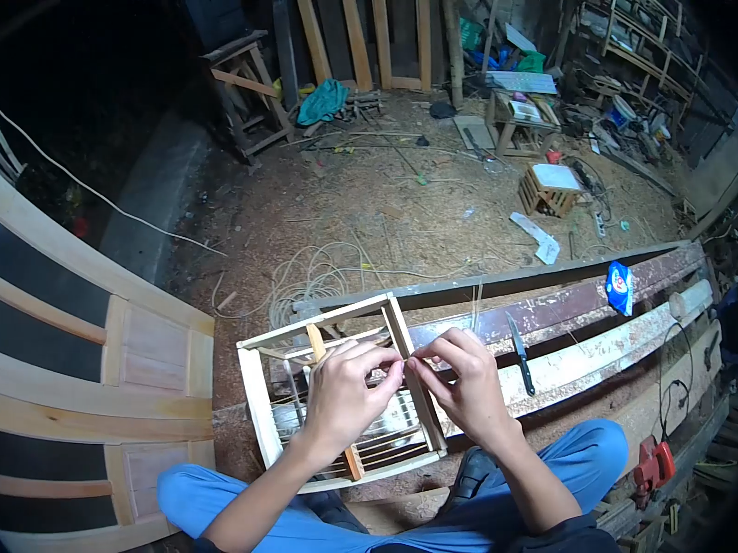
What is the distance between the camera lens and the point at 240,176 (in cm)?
177.5

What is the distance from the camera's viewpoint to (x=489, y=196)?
150.9cm

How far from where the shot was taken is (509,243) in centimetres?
136.6

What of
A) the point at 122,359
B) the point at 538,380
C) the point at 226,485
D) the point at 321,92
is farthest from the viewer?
the point at 321,92

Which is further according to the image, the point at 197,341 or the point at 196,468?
the point at 197,341

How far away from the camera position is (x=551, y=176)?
1.23m

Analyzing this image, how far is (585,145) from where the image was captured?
5.192 ft

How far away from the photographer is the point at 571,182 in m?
1.21

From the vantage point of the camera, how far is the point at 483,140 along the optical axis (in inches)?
66.82

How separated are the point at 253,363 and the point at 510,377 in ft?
1.94

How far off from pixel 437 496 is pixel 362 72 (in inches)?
104.42

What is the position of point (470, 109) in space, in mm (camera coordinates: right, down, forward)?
(791, -1265, 1793)

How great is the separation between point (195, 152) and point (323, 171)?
4.512 ft

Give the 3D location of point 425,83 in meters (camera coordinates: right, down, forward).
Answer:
(0.499, -1.598, 1.927)

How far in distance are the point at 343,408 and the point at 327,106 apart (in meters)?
2.06

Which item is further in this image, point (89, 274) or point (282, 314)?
point (282, 314)

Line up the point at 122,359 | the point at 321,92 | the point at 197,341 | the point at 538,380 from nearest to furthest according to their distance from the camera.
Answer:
the point at 538,380, the point at 122,359, the point at 197,341, the point at 321,92

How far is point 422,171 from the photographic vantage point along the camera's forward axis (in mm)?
1617

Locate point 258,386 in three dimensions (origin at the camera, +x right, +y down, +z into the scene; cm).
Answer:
(-14.3, 14.4, 33.1)

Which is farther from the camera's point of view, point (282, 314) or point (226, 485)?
point (282, 314)

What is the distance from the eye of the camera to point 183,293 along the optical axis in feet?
4.76

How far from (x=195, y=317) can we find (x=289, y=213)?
2.593 feet

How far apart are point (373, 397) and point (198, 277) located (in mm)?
1568
